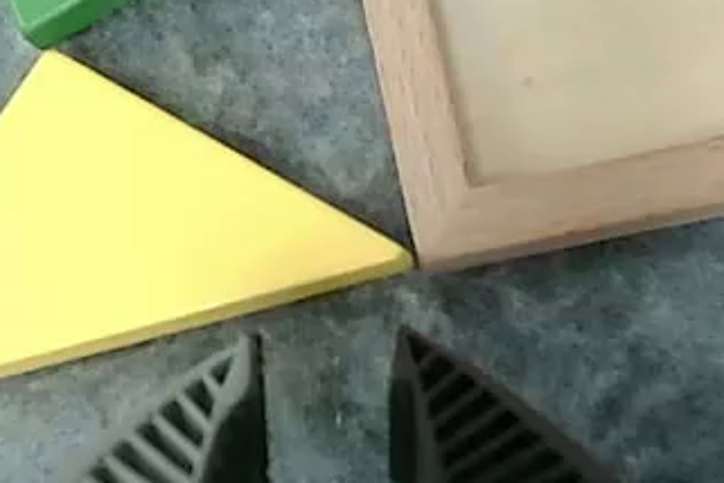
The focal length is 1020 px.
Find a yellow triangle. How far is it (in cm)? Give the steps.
Position in the image: (100, 224)
Endpoints: (32, 68), (105, 348)
Apparent size = √((105 - 32)² + (348 - 68)²) = 289 px
True size ≈ 4.5 cm
Depth = focal length · true size / apparent size = 1020 · 4.5 / 289 = 15.9 cm
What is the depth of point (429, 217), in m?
0.145
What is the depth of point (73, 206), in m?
0.151
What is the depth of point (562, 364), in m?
0.146
